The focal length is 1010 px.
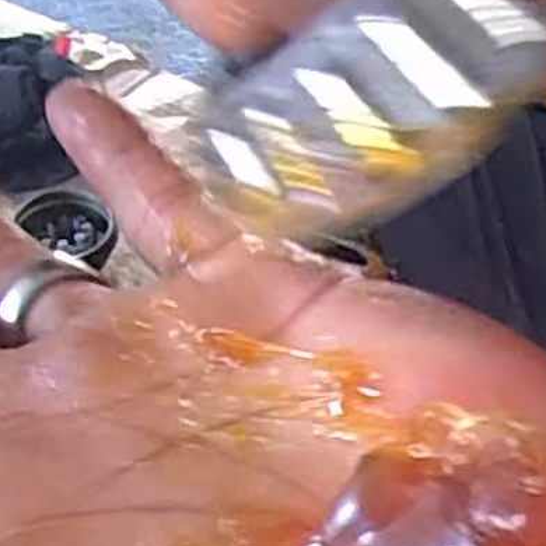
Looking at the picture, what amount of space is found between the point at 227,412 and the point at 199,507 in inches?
0.67

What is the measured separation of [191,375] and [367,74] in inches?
2.06

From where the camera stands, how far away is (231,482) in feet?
0.433

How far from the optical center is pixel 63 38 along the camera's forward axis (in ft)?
2.839

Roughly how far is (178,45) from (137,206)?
2.485ft

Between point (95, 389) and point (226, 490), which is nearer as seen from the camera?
point (226, 490)

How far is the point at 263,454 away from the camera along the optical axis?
0.135 metres

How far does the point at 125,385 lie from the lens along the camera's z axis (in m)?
0.151

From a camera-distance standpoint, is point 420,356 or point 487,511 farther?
point 420,356

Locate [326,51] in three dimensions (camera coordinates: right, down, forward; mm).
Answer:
(7, -28, 126)

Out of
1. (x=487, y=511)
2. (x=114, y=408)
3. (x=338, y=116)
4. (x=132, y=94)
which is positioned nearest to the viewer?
(x=487, y=511)

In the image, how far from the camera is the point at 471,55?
124mm

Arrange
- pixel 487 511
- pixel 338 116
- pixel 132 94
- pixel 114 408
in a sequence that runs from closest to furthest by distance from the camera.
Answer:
pixel 487 511
pixel 338 116
pixel 114 408
pixel 132 94

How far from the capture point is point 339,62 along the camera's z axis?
12.6 cm

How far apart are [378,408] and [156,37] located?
2.751 ft

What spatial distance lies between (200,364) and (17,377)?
0.030 metres

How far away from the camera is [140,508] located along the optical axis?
13.2cm

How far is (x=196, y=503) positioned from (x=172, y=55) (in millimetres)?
813

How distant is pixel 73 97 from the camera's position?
193mm

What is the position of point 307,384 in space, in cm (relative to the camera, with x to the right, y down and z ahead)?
(0.5, 1.5, 14.1)

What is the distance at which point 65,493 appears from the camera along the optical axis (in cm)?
13.9

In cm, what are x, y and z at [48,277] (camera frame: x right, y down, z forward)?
(-4.0, 0.1, 17.8)
